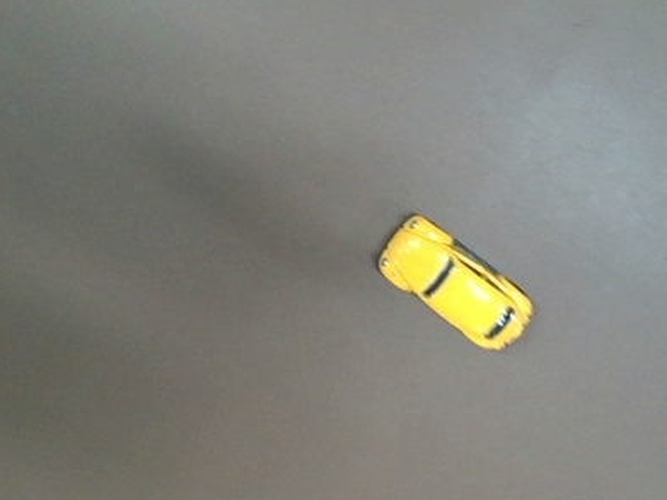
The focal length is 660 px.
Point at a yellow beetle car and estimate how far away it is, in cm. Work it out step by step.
Location: (420, 260)
Opposite edges: (391, 237), (522, 332)
Size in pixels = sqrt((522 - 391)^2 + (332 - 237)^2) = 162 px
Actual size: about 10.3 cm
Distance from the camera = focal length * actual size / size in pixels = 660 * 10.3 / 162 = 42.0 cm
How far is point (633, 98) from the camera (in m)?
0.407
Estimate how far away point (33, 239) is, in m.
0.441
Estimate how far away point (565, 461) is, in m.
0.461
